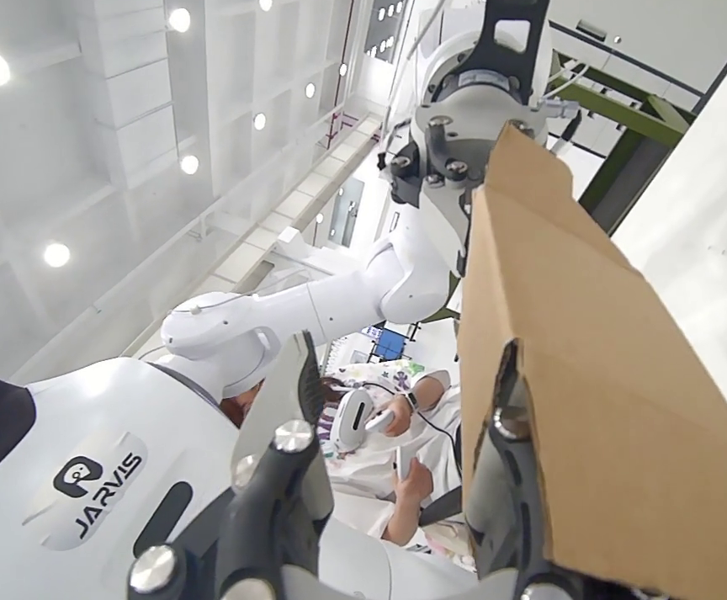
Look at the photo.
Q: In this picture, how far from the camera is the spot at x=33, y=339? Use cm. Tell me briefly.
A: The distance from the camera to the spot at x=33, y=339 is 456.6 centimeters.
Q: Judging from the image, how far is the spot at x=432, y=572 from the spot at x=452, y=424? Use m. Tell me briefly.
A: Between the spot at x=432, y=572 and the spot at x=452, y=424, the distance is 0.452 meters.
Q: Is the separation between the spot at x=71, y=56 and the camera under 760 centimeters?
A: yes
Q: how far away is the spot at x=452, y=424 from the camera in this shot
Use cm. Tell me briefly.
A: The range from the camera to the spot at x=452, y=424 is 89.9 centimeters.
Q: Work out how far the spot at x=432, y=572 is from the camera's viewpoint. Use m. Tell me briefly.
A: Measured from the camera, the spot at x=432, y=572 is 0.467 meters away.
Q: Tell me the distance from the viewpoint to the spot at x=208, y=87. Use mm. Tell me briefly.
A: The distance from the camera to the spot at x=208, y=87 is 5000 millimeters.
